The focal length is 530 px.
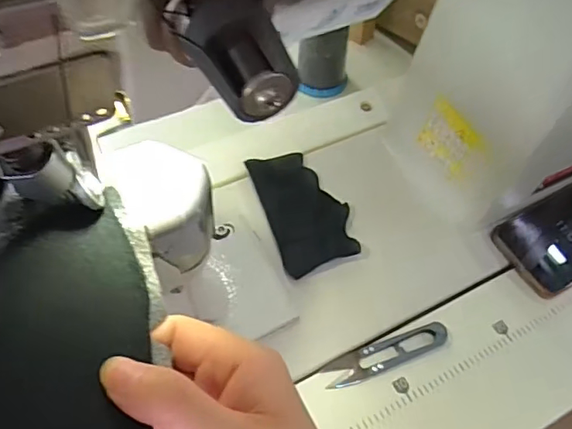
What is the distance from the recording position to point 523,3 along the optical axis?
1.075 feet

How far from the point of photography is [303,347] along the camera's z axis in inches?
15.95

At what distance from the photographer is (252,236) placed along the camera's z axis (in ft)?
1.45

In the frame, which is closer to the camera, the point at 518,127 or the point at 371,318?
the point at 518,127

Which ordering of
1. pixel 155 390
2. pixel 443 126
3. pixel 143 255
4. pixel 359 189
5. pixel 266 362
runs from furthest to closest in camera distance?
pixel 359 189 > pixel 443 126 > pixel 143 255 > pixel 266 362 > pixel 155 390

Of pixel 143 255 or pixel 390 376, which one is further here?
pixel 390 376

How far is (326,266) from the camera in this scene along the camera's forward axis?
43.4 cm

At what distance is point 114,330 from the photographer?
216mm

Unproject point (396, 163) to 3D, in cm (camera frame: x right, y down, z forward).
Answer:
(10.0, -4.6, 47.1)

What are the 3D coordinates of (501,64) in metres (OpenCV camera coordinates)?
(0.149, -0.103, 0.358)

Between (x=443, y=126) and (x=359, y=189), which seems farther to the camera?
(x=359, y=189)

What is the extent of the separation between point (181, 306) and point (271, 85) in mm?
297

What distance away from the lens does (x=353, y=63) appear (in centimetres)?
61.2

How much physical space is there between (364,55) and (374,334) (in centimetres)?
35.2

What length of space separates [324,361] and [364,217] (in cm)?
13.0

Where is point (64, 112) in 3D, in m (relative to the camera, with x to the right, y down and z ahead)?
(-0.070, -0.032, 0.168)

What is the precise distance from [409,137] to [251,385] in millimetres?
309

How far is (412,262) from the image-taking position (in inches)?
17.66

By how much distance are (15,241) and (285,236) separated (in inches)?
9.38

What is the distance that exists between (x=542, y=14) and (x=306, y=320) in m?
0.27

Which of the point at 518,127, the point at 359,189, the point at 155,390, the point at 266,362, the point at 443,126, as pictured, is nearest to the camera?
the point at 155,390

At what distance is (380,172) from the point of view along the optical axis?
472mm

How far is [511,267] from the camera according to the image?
1.478 feet
